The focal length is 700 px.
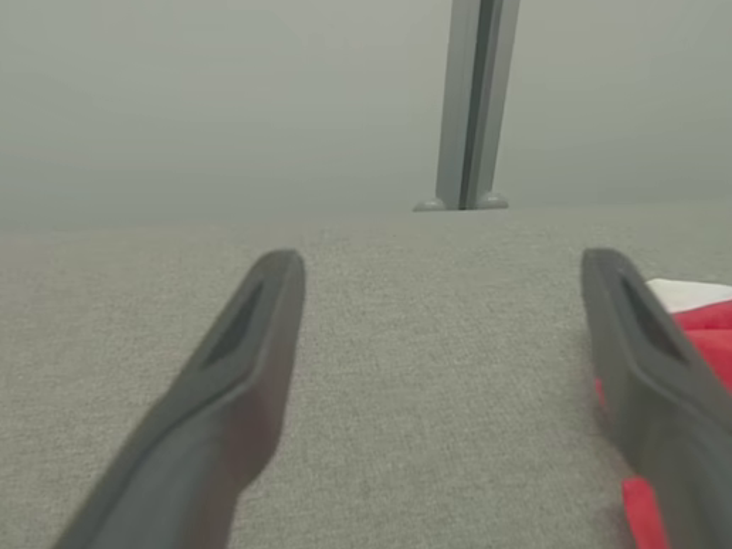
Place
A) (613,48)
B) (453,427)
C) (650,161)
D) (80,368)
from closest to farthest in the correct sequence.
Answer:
(453,427), (80,368), (613,48), (650,161)

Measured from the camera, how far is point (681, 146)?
78.8cm

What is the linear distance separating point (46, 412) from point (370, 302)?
0.479ft

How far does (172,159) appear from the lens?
714 mm

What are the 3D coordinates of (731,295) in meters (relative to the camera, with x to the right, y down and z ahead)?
(0.167, 0.011, 0.308)

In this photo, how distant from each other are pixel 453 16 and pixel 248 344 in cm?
64.4

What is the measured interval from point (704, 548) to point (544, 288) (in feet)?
1.031

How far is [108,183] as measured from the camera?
2.360 feet

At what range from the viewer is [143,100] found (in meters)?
0.677

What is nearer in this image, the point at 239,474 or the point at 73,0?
the point at 239,474

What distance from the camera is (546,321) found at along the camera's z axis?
1.134ft

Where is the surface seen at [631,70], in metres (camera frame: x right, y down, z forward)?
(0.295, -0.224, 0.727)

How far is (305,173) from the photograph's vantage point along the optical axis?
2.433ft

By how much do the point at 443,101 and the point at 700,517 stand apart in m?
0.680

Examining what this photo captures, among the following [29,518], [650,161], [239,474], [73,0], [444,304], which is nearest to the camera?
[239,474]

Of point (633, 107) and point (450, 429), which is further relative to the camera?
point (633, 107)

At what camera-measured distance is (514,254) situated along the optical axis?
40.6 cm

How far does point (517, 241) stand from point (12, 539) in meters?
0.289

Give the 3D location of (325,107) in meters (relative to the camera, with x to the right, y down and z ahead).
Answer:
(-0.040, -0.169, 0.702)

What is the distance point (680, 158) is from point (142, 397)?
27.79 inches

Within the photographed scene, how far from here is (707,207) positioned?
48.4cm

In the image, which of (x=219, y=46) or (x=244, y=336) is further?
(x=219, y=46)

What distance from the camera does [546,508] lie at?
0.824 ft
